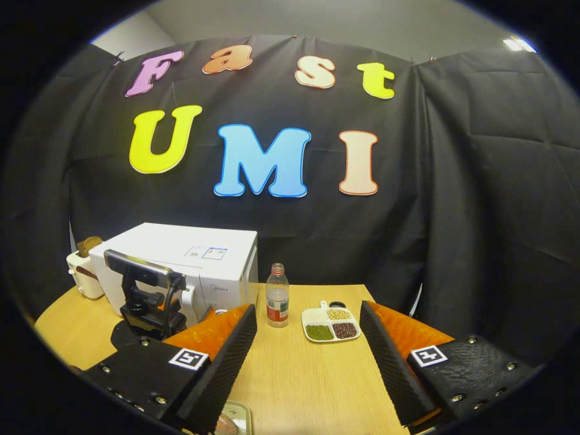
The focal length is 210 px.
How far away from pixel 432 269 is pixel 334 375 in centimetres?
59.5

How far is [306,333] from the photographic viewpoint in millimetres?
454

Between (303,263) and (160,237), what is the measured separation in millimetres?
508

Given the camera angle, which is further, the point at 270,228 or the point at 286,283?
the point at 270,228

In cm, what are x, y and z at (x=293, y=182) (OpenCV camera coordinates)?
(1.2, -14.1, 73.7)

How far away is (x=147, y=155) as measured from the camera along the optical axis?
2.142 feet

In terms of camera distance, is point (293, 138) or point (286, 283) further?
point (293, 138)

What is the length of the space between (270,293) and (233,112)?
2.345 ft

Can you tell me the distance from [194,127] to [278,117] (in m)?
0.327

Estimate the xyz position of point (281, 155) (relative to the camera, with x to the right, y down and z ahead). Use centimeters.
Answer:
(-3.4, -25.4, 72.3)

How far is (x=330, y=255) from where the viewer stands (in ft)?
2.496

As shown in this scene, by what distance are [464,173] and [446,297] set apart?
0.563m

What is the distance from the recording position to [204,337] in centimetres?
9.2

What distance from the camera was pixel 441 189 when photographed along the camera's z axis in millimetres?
653

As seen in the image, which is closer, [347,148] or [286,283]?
[286,283]

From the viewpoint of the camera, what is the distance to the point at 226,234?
0.554 m

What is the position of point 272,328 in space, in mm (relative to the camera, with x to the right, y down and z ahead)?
(-53, 343, 493)

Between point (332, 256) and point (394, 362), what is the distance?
710mm

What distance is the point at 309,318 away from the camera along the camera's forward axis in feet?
1.695

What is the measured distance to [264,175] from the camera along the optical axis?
72.5 cm

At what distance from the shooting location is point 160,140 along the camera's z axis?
2.150 ft
